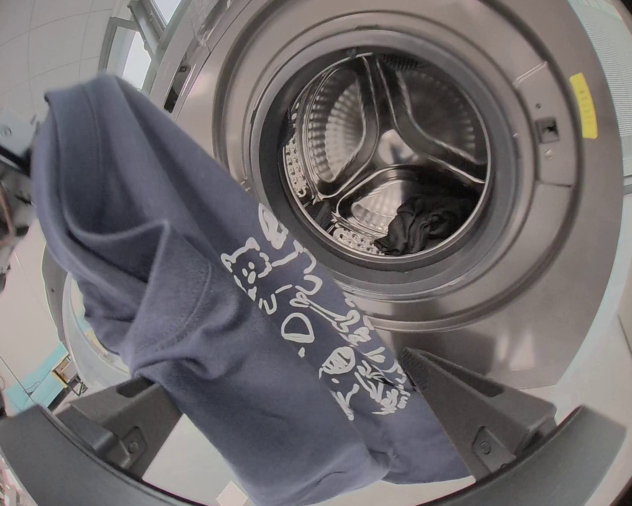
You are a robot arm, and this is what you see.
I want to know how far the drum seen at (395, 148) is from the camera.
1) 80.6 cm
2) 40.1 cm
2) 40.1 cm
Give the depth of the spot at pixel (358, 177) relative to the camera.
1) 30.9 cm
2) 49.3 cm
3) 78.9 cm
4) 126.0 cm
2) 49.3 cm
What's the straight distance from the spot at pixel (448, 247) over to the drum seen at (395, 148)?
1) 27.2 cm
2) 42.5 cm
1) 27.2 cm
